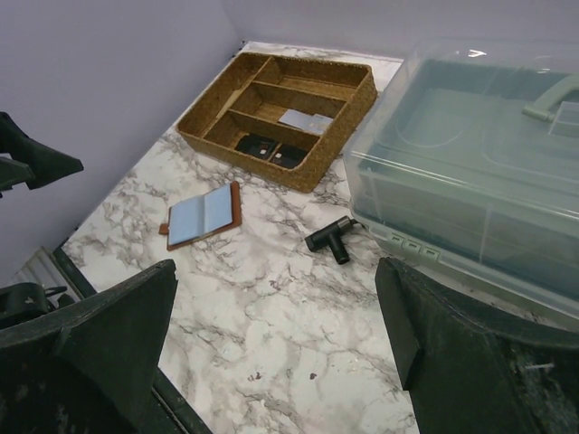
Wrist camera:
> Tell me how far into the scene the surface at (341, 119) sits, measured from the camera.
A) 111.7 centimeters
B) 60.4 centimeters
B
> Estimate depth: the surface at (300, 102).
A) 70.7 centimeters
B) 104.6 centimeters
A
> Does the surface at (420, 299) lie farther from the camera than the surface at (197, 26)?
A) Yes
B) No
B
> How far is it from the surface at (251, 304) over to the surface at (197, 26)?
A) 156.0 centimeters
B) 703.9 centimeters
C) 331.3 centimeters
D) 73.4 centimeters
D
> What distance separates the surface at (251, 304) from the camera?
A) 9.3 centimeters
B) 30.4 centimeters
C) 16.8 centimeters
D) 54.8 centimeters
D
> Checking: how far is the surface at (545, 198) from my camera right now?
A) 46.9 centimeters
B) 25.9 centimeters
B
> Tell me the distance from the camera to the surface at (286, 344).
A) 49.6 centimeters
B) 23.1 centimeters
A
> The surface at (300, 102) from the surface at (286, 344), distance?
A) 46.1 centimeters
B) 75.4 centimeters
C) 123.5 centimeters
A
